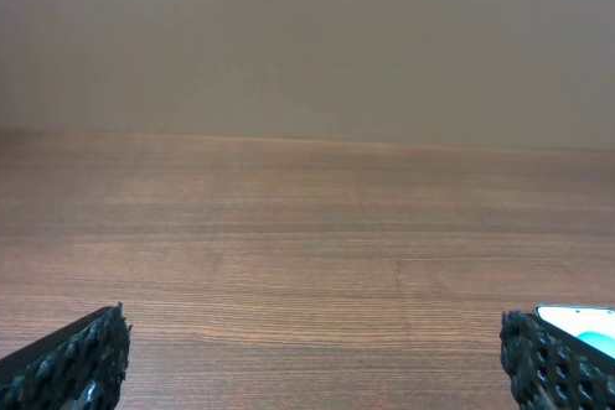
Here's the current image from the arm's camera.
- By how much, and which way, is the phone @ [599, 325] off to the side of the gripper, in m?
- right 0.220 metres
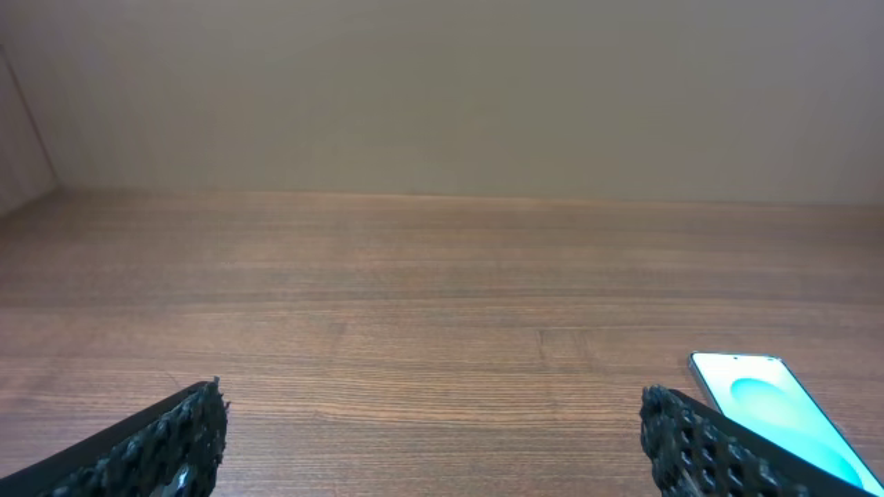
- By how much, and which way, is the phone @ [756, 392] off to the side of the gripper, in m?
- right 0.224 metres
